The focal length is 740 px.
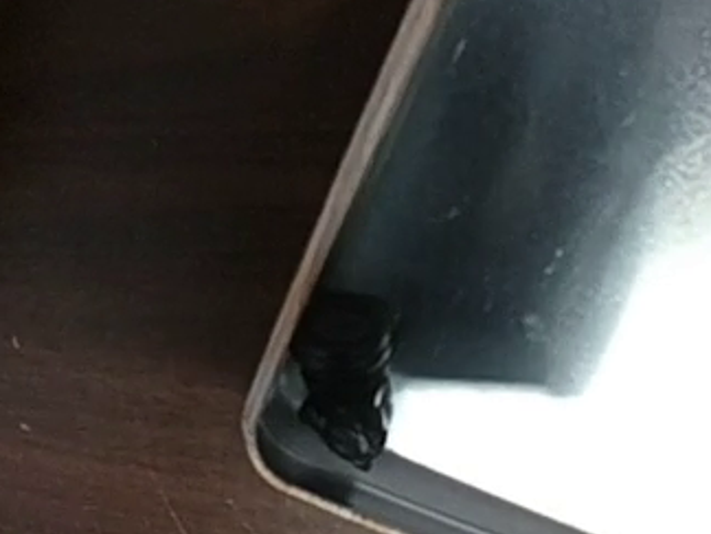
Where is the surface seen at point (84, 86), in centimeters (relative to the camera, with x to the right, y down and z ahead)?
(-5.2, -3.4, 13.2)

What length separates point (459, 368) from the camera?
0.137m

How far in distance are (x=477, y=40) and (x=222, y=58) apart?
0.149 ft

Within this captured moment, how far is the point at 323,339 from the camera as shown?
0.127 metres

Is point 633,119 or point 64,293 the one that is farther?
point 64,293

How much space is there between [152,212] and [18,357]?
4.8 cm

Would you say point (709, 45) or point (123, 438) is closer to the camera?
point (709, 45)

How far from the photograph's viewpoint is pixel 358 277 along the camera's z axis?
135 millimetres

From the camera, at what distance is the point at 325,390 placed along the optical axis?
13.1 centimetres

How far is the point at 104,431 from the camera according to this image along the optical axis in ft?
0.495

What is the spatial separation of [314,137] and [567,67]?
4.6cm

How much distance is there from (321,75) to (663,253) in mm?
69

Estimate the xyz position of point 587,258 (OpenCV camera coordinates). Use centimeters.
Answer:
(4.2, -0.1, 12.9)

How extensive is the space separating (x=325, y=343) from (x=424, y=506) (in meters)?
0.041

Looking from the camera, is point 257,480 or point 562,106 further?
point 257,480

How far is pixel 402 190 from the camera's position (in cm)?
13.0

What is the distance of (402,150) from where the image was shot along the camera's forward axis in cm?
12.8

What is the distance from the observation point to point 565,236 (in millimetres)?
128

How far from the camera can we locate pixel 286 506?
15.0 cm

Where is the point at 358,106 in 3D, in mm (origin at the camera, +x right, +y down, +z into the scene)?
(0, -28, 127)
